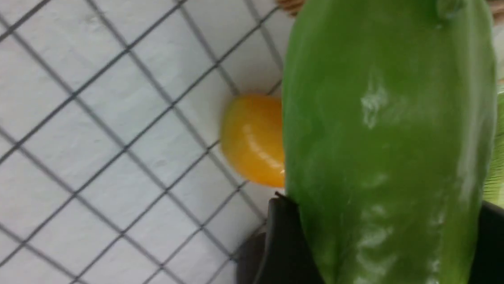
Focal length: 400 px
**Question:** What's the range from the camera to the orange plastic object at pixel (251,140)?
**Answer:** ~259 millimetres

